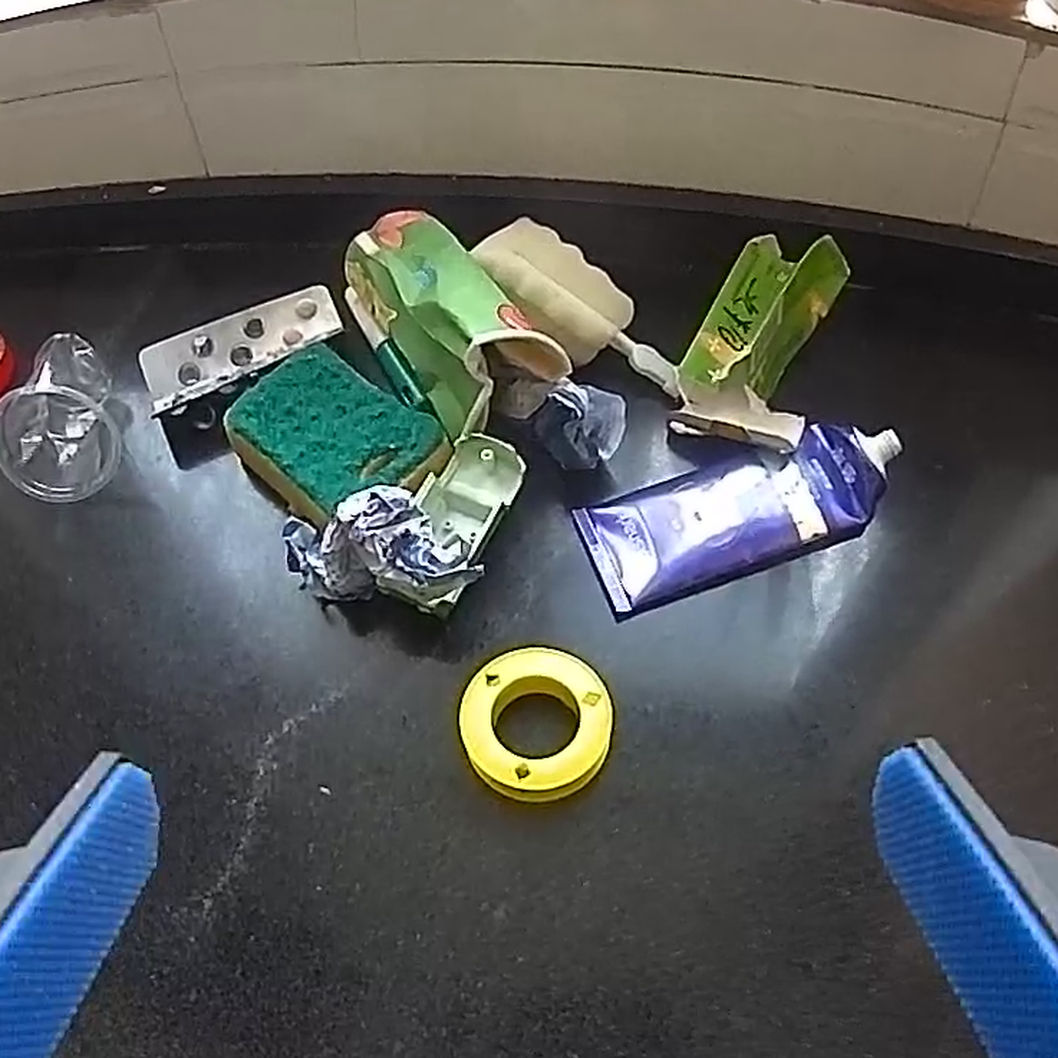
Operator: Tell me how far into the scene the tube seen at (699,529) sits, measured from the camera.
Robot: 37.4cm or so.
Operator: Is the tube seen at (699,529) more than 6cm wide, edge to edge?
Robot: no
